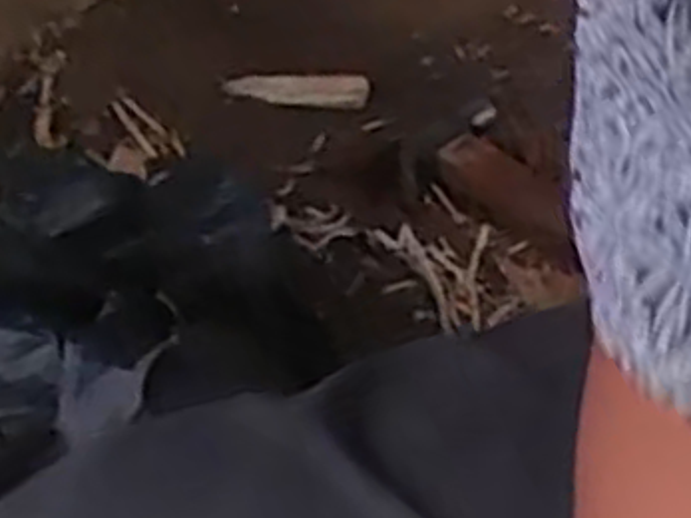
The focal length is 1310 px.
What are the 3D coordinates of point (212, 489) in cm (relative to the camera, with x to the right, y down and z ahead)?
(-3.6, 6.2, 35.9)

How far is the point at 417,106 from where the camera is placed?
2.869 feet

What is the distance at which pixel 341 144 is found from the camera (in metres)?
0.853

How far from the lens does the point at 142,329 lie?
587 mm

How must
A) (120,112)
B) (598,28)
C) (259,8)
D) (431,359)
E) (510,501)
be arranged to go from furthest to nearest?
(259,8)
(120,112)
(431,359)
(510,501)
(598,28)

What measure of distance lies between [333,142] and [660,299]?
0.577 meters

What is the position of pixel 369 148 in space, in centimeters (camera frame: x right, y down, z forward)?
(1.6, -7.2, 84.7)

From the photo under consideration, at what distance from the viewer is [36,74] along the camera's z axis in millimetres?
907

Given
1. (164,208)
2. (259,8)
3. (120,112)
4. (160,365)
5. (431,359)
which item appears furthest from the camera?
(259,8)

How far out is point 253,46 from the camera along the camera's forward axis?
0.902 metres

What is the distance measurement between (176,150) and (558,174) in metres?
0.247

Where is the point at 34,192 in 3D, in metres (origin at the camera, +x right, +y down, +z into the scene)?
(-0.153, -0.033, 0.655)

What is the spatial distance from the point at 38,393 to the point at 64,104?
302 millimetres

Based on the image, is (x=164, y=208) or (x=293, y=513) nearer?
(x=293, y=513)

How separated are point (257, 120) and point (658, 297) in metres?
0.606

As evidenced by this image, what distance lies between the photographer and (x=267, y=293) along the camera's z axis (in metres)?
0.693

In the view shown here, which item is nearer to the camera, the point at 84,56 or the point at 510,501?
the point at 510,501

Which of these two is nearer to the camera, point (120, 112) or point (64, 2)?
point (120, 112)

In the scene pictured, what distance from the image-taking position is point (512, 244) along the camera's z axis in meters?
0.762

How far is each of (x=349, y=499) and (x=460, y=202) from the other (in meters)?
0.458

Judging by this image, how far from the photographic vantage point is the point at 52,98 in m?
0.892

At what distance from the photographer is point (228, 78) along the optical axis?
89.5 cm

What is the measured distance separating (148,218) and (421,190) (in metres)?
0.188
